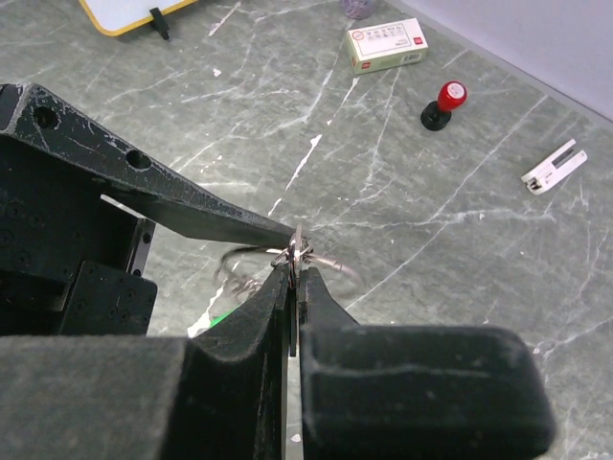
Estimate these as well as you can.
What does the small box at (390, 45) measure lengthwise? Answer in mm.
116
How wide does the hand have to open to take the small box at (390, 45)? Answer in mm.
62
